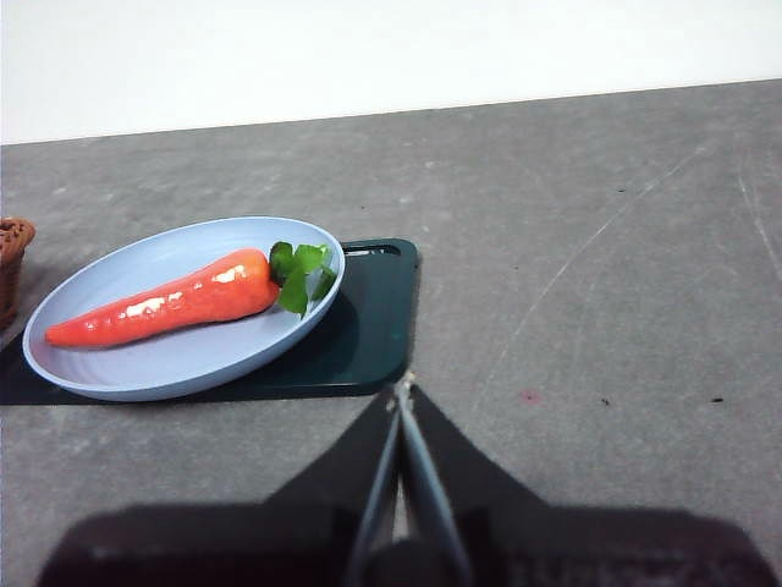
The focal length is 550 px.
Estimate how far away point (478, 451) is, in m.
0.096
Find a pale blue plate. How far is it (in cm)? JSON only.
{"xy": [160, 368], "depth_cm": 32.5}
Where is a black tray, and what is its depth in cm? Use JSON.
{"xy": [368, 332], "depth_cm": 33.5}
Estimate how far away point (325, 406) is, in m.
0.295
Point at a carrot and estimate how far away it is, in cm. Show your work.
Position in the image: (165, 302)
Opposite edges: (87, 346), (269, 272)
Size in the image = sqrt((269 - 87)^2 + (346 - 272)^2) = 196 px
Actual size: about 11.6 cm
Distance from the camera = focal length * actual size / size in the image = 550 * 11.6 / 196 = 32.6 cm
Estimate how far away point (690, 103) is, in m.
0.617
